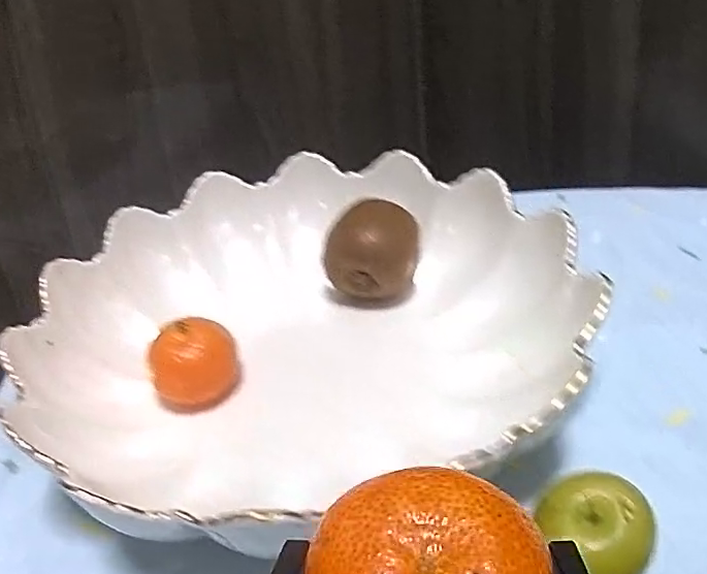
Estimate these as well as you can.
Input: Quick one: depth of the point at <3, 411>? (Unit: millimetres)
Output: 226
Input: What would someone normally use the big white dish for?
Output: It would normally be used for holding or serving food such as fruit.
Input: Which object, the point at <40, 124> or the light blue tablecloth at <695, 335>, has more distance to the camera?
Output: point at <40, 124>
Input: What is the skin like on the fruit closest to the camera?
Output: It is orange and dotted all over with tiny pits.
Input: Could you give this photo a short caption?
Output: Fruit in and around a scalloped bowl
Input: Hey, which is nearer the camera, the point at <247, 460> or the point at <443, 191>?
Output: point at <247, 460>
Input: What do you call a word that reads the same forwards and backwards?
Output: A palindrome
